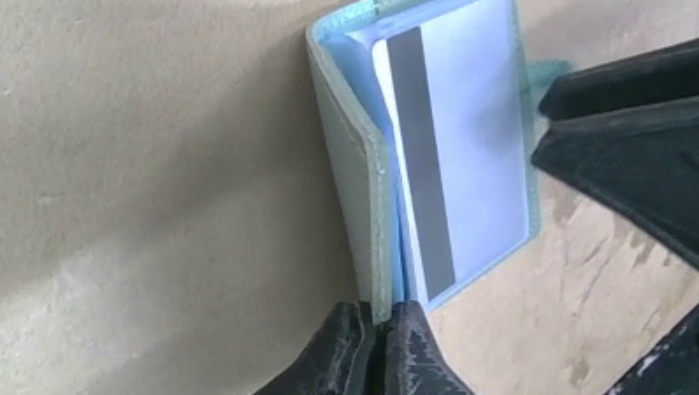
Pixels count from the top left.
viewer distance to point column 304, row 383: 99 mm
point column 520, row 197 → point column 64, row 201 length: 144 mm
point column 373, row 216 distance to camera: 152 mm
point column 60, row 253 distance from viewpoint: 171 mm
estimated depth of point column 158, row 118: 178 mm
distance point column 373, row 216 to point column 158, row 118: 59 mm
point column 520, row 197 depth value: 250 mm
